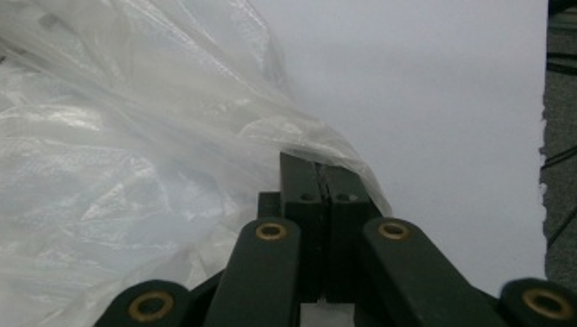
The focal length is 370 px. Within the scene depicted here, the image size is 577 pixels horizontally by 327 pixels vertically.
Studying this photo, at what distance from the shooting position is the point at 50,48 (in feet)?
0.517

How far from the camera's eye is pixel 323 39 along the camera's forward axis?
16.4cm

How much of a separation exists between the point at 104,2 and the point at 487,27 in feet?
0.530

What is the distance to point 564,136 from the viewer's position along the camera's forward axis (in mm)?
939

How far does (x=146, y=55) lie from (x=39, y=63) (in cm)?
5.0

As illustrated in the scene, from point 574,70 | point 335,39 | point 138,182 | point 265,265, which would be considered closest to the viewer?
point 265,265

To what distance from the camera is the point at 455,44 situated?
15.1 cm

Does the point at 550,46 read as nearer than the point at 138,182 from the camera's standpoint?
No

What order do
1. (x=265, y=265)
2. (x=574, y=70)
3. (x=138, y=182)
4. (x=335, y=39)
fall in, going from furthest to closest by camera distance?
(x=574, y=70) → (x=335, y=39) → (x=138, y=182) → (x=265, y=265)

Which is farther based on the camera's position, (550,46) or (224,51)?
(550,46)

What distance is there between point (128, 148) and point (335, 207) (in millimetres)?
99

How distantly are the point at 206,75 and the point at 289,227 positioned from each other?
0.290 ft

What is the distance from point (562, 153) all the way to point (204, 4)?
1.054 meters

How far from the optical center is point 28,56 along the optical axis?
0.160 meters

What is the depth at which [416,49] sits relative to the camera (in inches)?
6.08

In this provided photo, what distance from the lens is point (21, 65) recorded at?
0.160 meters

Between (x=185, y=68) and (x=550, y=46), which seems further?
(x=550, y=46)

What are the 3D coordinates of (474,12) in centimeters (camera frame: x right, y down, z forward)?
(7.7, -6.3, 15.2)

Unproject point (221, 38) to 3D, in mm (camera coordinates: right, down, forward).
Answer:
(-27, -51, 150)

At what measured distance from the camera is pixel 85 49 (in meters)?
0.156

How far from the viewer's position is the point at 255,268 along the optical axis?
0.064 meters

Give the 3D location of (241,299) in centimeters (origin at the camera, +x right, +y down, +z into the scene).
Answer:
(-0.7, 2.1, 5.7)

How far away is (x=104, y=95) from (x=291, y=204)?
4.30 inches
